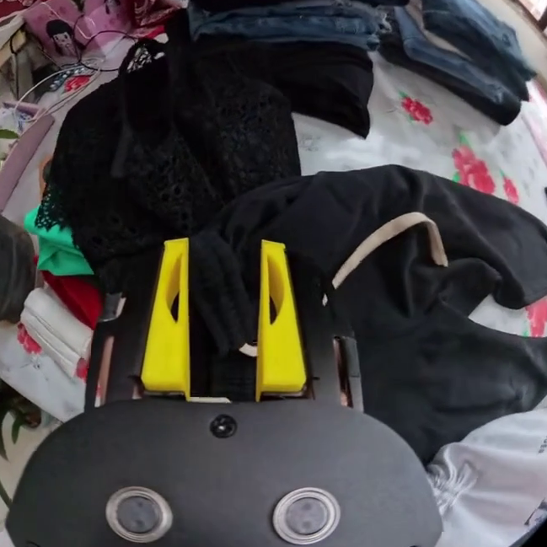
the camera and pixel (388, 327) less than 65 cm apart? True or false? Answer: True.
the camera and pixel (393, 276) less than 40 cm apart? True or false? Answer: True.
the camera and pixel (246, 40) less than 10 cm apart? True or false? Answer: False.
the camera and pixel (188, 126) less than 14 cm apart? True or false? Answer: False.
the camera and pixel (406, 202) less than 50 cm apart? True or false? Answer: True.
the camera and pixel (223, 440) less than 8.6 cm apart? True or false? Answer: True.
